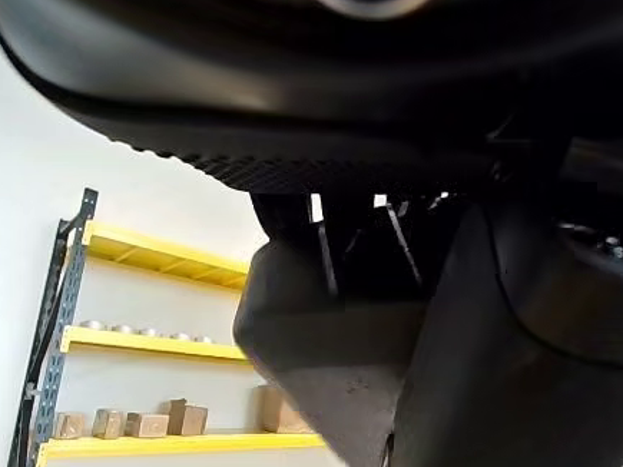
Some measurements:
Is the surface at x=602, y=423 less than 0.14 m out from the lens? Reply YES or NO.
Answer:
YES
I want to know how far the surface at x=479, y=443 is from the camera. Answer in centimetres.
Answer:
Around 7.4 cm
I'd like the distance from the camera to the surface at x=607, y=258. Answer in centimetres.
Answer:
Around 5.5 cm
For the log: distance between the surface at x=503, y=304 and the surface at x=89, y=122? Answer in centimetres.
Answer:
Around 6.9 cm
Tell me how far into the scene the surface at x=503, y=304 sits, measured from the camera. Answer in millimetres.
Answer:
Around 65 mm
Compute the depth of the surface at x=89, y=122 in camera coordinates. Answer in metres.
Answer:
Around 0.072 m
